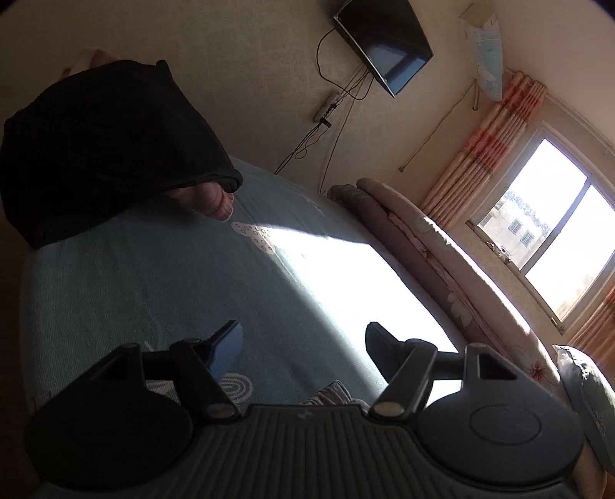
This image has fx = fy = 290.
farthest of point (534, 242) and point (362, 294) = point (534, 242)
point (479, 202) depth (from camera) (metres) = 2.22
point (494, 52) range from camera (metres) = 1.30
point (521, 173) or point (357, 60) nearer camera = point (357, 60)
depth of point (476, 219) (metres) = 2.31
